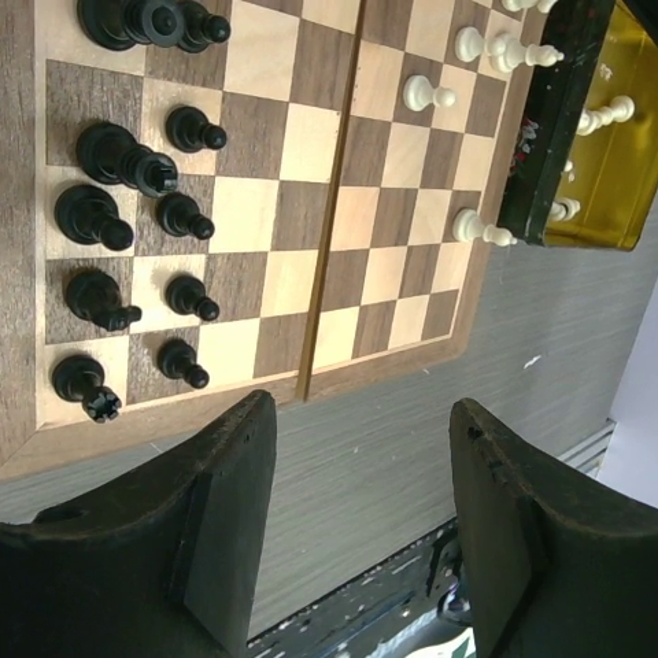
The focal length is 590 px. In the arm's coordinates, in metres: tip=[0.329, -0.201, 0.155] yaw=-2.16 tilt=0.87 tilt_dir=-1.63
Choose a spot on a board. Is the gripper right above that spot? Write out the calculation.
Board: pixel (25, 82)
Where the gripper would land: (144, 284)
Offset right in the picture ≈ -0.025 m
Offset up in the picture ≈ 0.071 m
Picture right, in the arm's axes = (cos(yaw), sin(yaw)) = (cos(-2.16), sin(-2.16)) = (-0.556, -0.831)
Picture up, in the arm's axes = (-sin(yaw), cos(yaw)) = (0.831, -0.556)
Move = offset right * picture right + offset up * picture up = -0.025 * (-0.556, -0.831) + 0.071 * (0.831, -0.556) = (0.073, -0.019) m
Goal = tip + move = (0.329, -0.201) + (0.073, -0.019) = (0.402, -0.220) m
Distance to move = sqrt(0.073^2 + (-0.019)^2) = 0.075 m
Lined up (within 0.02 m)? 0.075 >= 0.02, so no
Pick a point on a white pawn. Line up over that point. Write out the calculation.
White pawn: pixel (420, 95)
Where the gripper would land: (144, 284)
Offset right in the picture ≈ 0.142 m
Offset up in the picture ≈ 0.057 m
Picture right, in the arm's axes = (cos(yaw), sin(yaw)) = (cos(-2.16), sin(-2.16)) = (-0.556, -0.831)
Picture up, in the arm's axes = (-sin(yaw), cos(yaw)) = (0.831, -0.556)
Move = offset right * picture right + offset up * picture up = 0.142 * (-0.556, -0.831) + 0.057 * (0.831, -0.556) = (-0.032, -0.150) m
Goal = tip + move = (0.329, -0.201) + (-0.032, -0.150) = (0.297, -0.351) m
Distance to move = sqrt((-0.032)^2 + (-0.150)^2) = 0.153 m
Lined up already (within 0.02 m)? 0.153 >= 0.02, so no
